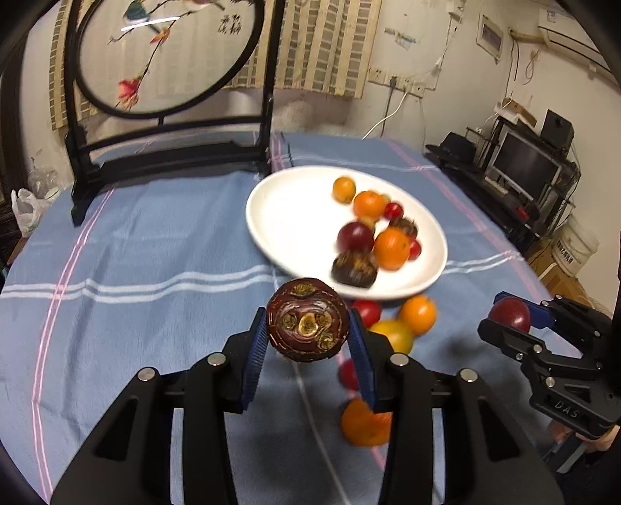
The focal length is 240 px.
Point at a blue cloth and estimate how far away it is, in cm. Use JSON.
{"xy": [162, 272], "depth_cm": 21.6}
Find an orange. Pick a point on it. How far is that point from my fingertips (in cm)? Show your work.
Where the fingertips would meet: at (306, 318), depth ≈ 13.1 cm
Orange: at (391, 249), depth ≈ 24.0 cm
Ahead = object depth - fingertip depth = 24.0 - 13.1 = 10.9 cm
Right of the fingertips ≈ 8.8 cm
Down from the fingertips ≈ -4.1 cm
Straight-line distance = √(ahead² + right² + down²) = √(10.9² + 8.8² + (-4.1)²) = 14.6 cm
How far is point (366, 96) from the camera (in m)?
0.919
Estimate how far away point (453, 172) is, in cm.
101.9
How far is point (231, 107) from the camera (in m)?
0.830
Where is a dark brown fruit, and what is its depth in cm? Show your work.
Position in the image: (307, 314)
Edges: (305, 278), (310, 361)
Size in pixels = √((310 - 305)² + (361 - 278)²) = 83 px
True size ≈ 4.0 cm
Distance = focal length · true size / size in pixels = 240 · 4.0 / 83 = 11.6 cm
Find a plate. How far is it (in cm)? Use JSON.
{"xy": [294, 218], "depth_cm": 30.4}
